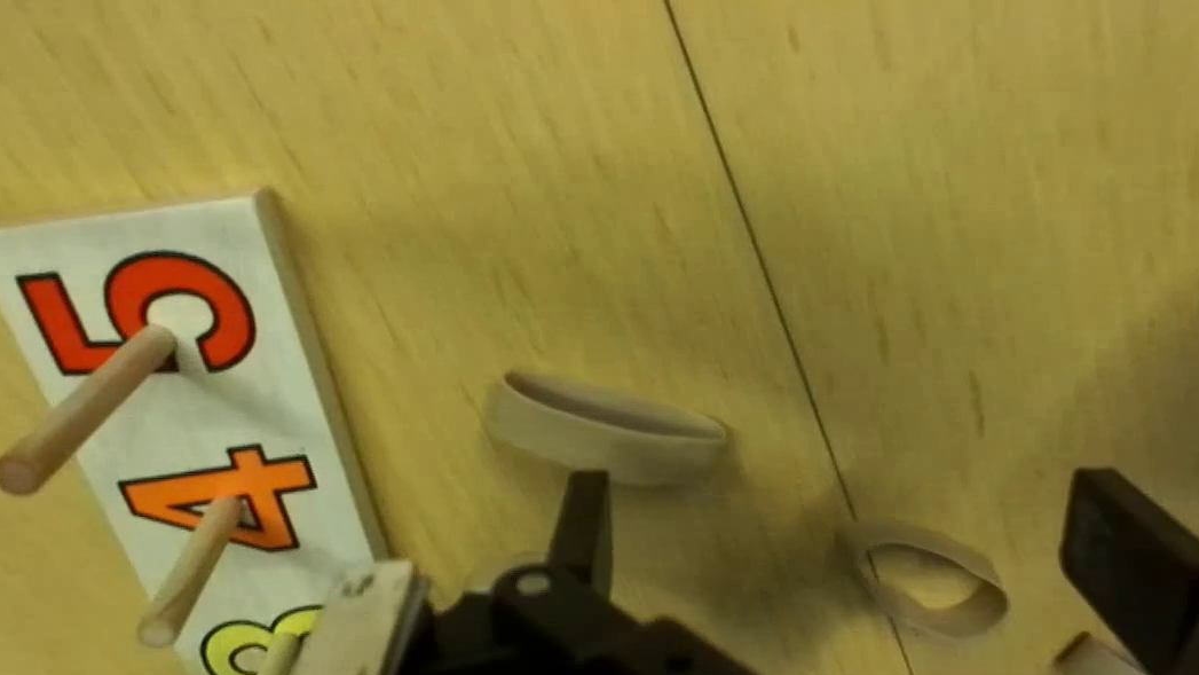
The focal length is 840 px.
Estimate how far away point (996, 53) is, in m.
0.175
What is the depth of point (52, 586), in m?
0.206
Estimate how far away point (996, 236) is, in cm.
19.3
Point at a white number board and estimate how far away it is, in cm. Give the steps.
Pixel: (286, 395)
Edge pixels: (94, 491), (329, 375)
Size in pixels = sqrt((329 - 94)^2 + (491 - 375)^2) = 262 px
Physical size ≈ 5.9 cm
Distance = focal length * physical size / size in pixels = 840 * 5.9 / 262 = 18.9 cm
